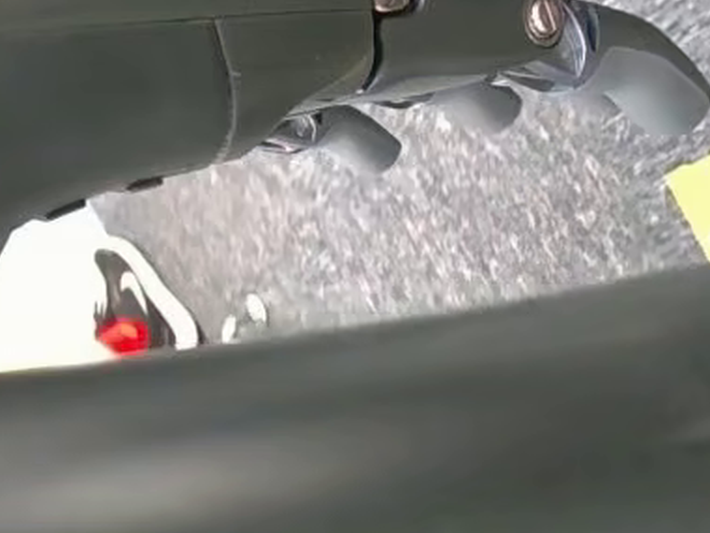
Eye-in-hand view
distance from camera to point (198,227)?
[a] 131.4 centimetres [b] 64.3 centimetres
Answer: a
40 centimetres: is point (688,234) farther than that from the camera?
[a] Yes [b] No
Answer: a
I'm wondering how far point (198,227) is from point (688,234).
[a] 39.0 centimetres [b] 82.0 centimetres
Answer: b
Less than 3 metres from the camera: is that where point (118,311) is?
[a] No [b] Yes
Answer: b
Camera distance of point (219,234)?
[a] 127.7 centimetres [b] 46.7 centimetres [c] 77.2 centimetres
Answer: a
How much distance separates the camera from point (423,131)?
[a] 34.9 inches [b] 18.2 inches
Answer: a
